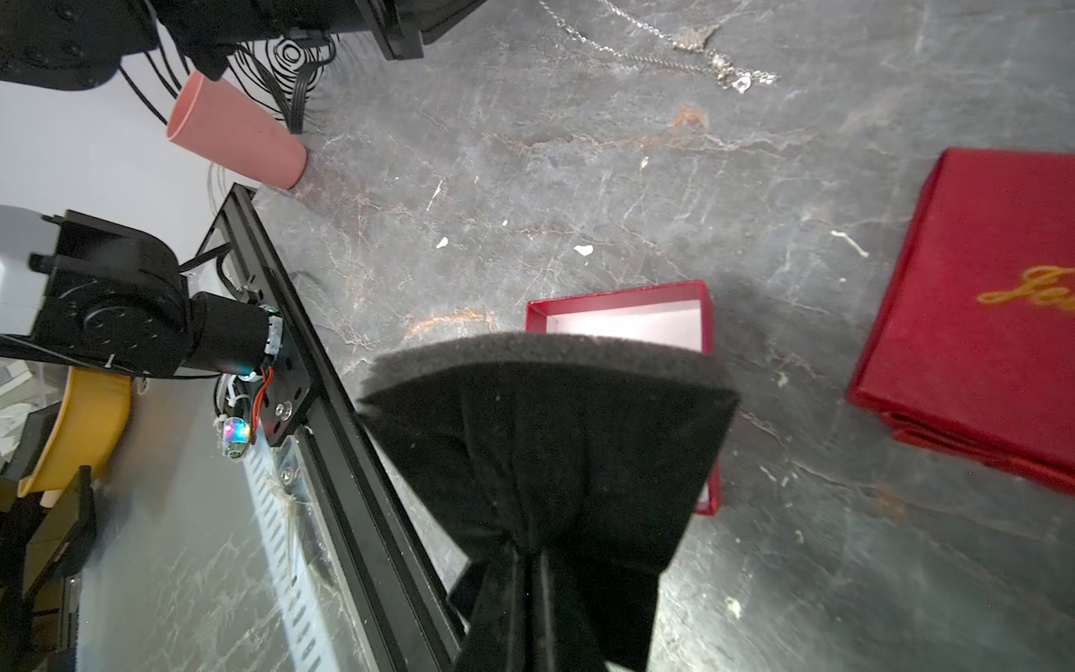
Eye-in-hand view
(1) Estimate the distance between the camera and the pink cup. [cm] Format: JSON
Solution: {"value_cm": 36.1}
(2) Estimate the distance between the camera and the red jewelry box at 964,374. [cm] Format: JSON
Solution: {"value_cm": 11.2}
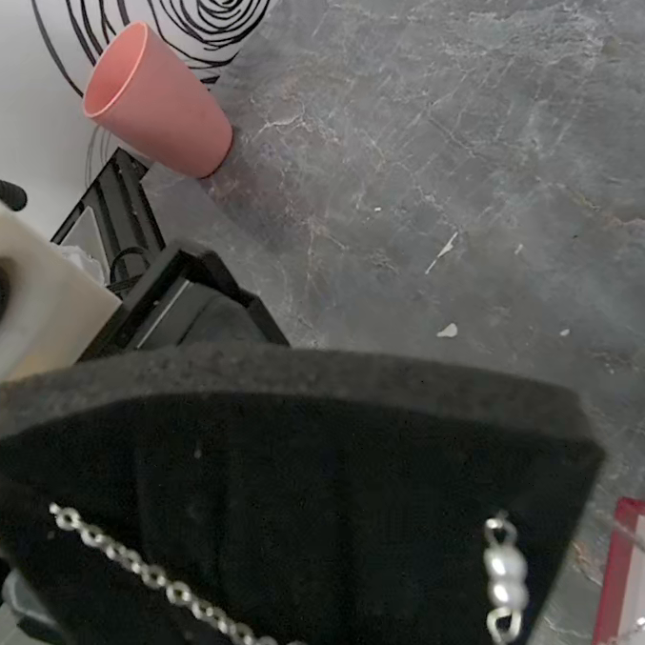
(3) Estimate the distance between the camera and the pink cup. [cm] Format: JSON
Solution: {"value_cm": 46.8}
